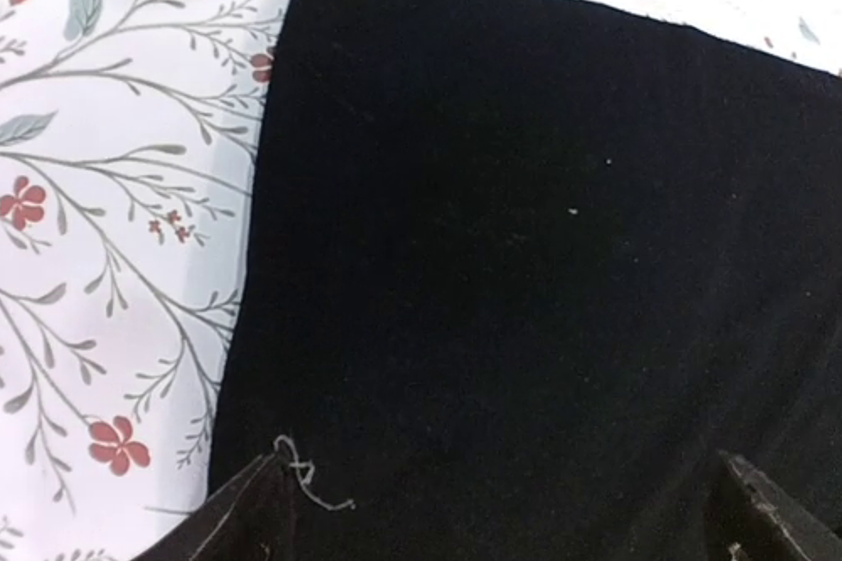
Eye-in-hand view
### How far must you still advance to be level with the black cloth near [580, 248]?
0.122 metres.

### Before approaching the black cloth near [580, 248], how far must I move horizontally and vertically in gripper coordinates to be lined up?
Right 0.030 metres; down 0.021 metres.

